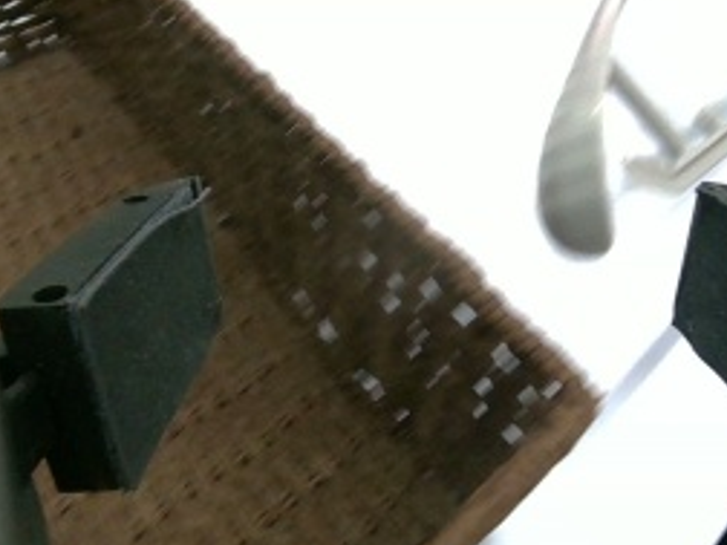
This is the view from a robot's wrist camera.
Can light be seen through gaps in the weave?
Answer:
Yes, in small bright spots.
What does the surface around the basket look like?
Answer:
A plain, bright white surface.
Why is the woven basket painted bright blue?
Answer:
The woven basket is actually brown, not bright blue.
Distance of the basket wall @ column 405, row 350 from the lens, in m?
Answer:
Around 0.22m.
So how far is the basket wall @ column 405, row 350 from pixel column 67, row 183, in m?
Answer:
Around 0.21m.
